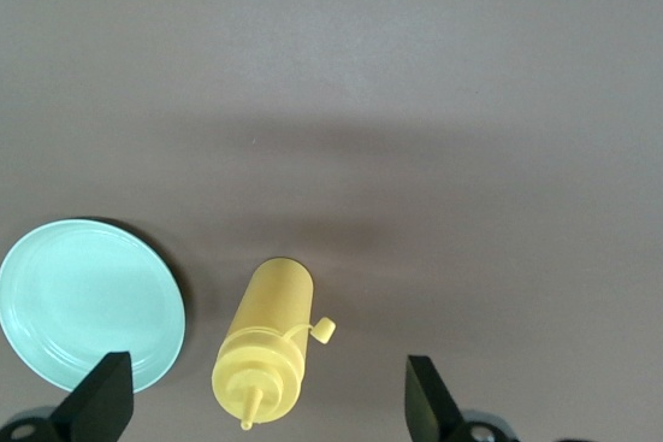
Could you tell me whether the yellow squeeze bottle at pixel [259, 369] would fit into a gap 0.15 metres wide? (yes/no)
Yes.
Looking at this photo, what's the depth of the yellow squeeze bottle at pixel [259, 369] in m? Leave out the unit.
0.308
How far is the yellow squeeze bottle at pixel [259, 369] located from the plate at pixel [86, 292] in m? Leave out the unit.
0.267
